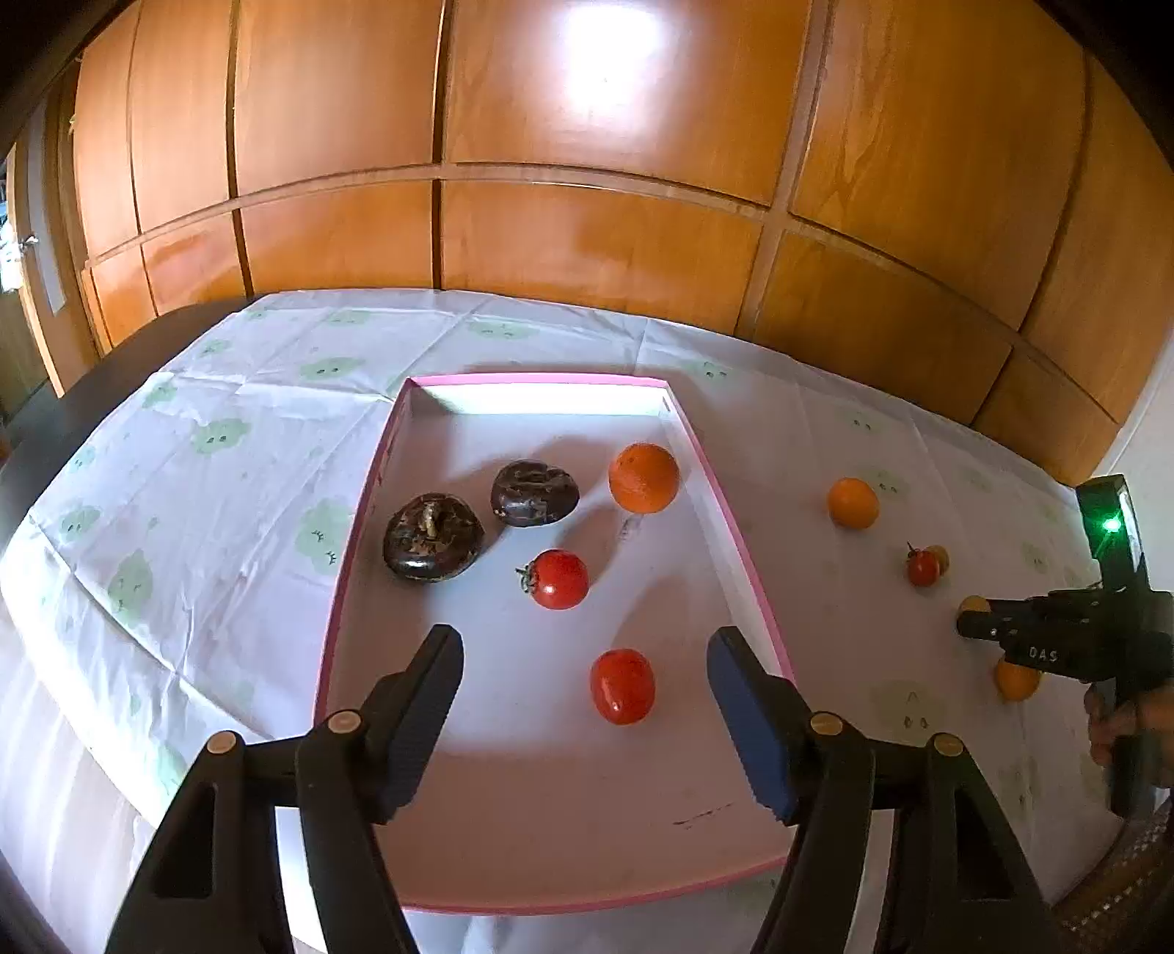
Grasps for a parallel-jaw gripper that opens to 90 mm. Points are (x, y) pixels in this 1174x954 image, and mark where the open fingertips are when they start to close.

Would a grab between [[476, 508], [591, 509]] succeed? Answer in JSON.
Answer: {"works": true}

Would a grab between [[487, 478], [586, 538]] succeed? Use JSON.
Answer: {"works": true}

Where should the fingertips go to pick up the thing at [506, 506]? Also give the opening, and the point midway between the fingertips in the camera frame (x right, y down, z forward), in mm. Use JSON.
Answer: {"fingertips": [[473, 506], [594, 508]], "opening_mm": 66, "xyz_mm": [-27, -2, 242]}

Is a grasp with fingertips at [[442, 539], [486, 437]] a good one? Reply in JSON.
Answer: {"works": false, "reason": "finger_hits_object"}

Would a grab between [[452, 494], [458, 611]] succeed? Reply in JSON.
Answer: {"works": true}

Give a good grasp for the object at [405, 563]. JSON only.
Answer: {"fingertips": [[411, 620], [451, 488]]}

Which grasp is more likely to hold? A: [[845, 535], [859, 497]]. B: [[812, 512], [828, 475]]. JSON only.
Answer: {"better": "A", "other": "slips"}

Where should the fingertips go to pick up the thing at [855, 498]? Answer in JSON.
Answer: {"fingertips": [[817, 492], [879, 532]]}

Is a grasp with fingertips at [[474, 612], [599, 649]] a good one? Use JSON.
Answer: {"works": false, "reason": "misses"}

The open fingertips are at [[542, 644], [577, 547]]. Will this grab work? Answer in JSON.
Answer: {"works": true}

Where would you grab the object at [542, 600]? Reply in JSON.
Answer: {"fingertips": [[496, 586], [609, 594]]}

